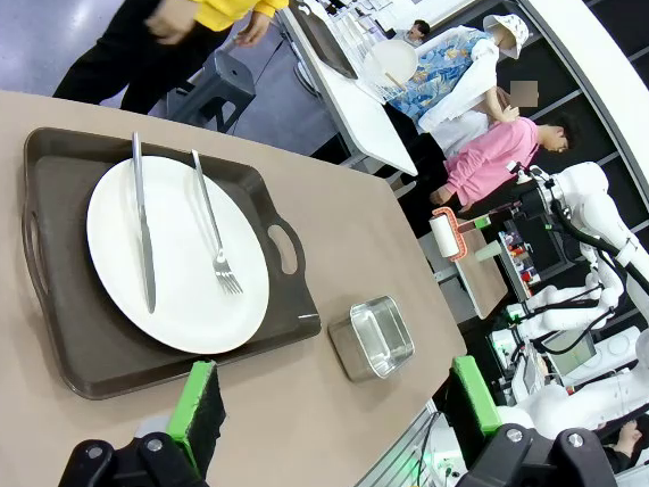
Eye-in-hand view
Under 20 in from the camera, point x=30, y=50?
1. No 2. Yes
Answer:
1
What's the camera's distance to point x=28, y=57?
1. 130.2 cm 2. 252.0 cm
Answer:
1
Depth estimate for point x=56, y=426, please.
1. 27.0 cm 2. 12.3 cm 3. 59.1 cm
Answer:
1
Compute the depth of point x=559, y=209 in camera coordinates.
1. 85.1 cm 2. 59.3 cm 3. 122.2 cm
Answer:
1
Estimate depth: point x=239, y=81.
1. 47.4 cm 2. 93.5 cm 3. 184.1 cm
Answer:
3
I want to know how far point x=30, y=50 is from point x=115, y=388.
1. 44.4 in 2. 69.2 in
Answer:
2
